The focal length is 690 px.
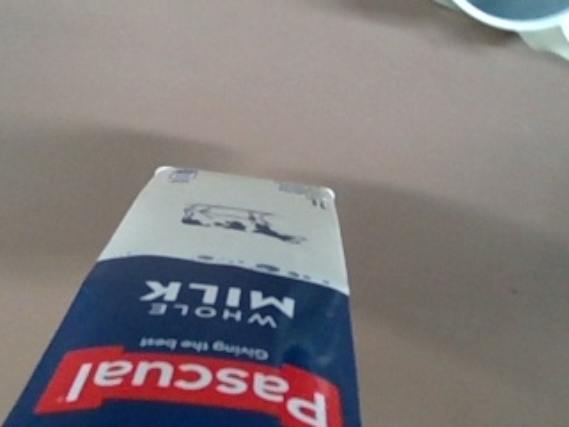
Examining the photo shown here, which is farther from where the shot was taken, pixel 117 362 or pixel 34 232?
pixel 34 232

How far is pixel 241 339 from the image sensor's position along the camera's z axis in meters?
0.132

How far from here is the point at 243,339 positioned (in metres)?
0.132

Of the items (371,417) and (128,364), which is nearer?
(128,364)

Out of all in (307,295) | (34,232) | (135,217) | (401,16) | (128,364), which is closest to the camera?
(128,364)

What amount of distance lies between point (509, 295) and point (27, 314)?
0.307m

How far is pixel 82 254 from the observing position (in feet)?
1.387

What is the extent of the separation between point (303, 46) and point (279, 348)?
27.6 centimetres

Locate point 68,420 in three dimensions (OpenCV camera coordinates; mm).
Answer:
(-36, 34, 109)

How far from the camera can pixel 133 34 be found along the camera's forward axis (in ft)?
1.243

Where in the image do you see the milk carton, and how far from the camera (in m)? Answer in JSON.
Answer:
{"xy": [204, 355], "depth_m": 0.126}

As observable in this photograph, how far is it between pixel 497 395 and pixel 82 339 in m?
0.383

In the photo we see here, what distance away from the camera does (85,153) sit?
0.401 meters

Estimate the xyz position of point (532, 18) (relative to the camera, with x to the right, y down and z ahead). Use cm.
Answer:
(10.4, -8.2, 29.8)

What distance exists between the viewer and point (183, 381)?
11.9cm

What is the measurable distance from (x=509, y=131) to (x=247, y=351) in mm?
308

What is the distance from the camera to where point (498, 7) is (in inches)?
13.75

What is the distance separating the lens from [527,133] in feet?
1.304
